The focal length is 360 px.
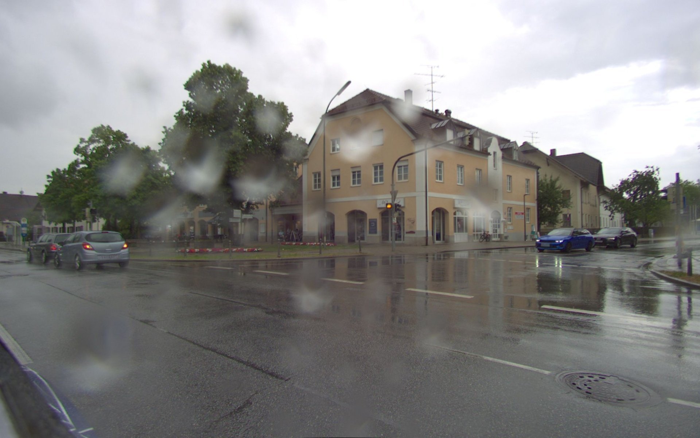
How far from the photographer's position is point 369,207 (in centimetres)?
3037

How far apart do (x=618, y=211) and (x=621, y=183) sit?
235 inches

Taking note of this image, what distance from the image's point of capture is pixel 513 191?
1468 inches

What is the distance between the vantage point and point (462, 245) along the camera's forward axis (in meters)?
29.3

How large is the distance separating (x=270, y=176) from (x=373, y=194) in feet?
28.2

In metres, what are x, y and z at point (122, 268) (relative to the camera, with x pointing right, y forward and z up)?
(-8.28, 13.54, -1.82)

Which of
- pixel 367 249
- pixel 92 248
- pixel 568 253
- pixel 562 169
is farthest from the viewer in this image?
pixel 562 169

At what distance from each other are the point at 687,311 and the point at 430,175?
53.5 ft

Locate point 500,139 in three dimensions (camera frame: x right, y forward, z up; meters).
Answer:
(18.04, 42.03, 8.83)

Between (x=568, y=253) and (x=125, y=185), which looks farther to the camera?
(x=125, y=185)

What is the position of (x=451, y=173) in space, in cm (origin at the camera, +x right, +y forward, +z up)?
(889, 3009, 355)

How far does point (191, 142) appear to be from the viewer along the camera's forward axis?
25.4m

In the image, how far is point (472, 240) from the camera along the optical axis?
3177 centimetres

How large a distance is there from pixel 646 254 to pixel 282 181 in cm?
2260

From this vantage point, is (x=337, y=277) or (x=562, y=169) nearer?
(x=337, y=277)

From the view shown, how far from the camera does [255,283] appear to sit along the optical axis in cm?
3897

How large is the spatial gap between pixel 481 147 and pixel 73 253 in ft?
102

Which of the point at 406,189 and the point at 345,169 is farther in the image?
the point at 345,169

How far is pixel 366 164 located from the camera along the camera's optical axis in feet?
100

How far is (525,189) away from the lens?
39.1m

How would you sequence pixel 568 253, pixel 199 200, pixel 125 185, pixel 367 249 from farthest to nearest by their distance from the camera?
pixel 125 185, pixel 199 200, pixel 367 249, pixel 568 253

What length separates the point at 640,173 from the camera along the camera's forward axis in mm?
53955

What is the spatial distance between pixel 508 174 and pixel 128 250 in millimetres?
34063
